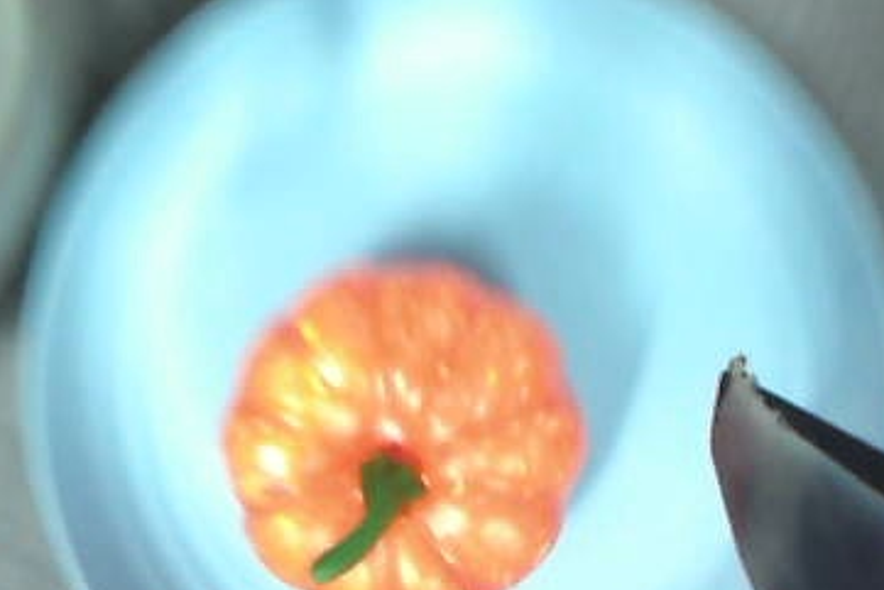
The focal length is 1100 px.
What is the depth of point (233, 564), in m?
0.277
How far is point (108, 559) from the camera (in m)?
0.267
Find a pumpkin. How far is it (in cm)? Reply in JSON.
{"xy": [400, 436], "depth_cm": 22.3}
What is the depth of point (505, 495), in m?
0.221
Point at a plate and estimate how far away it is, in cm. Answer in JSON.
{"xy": [520, 94], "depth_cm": 28.3}
